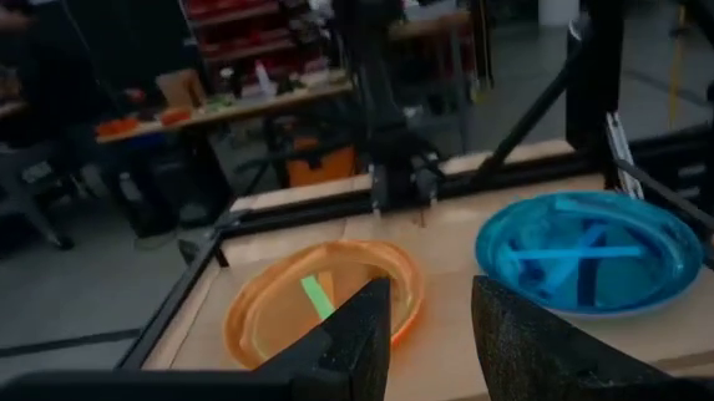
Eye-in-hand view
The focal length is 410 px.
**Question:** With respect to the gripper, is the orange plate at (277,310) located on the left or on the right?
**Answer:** left

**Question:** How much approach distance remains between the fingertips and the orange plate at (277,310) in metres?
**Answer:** 0.188

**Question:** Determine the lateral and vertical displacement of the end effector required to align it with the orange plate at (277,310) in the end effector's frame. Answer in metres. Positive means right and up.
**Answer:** [-0.112, -0.119]

